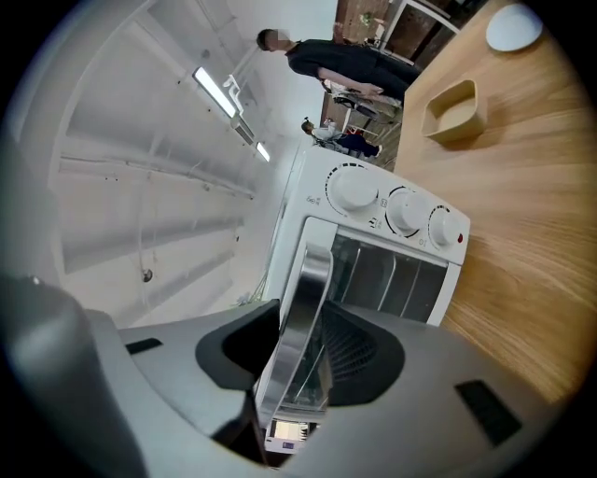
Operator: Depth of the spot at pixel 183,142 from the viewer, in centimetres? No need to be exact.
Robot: 184 cm
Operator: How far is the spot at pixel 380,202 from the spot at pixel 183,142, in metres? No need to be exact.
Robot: 3.25 m
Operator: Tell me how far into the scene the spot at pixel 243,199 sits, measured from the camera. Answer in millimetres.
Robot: 5356 mm
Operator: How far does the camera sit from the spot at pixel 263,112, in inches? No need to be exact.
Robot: 138 in
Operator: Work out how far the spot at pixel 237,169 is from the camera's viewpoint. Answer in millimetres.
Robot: 4014 mm
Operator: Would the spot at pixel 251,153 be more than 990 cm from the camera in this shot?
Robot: Nope
